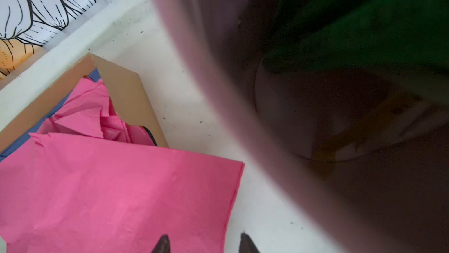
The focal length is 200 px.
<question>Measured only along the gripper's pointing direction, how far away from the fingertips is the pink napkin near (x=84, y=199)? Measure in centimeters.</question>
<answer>6.8</answer>
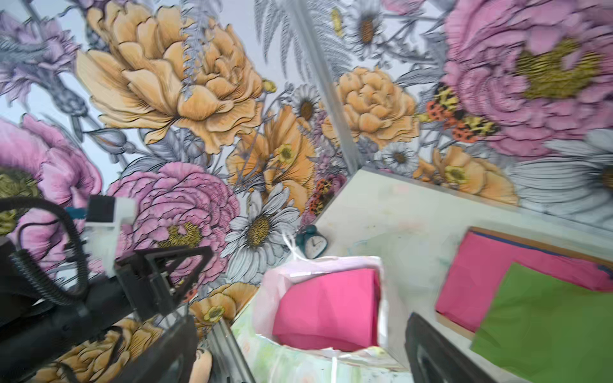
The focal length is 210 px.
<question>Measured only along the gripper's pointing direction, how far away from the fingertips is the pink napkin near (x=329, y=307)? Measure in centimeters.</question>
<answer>17.2</answer>
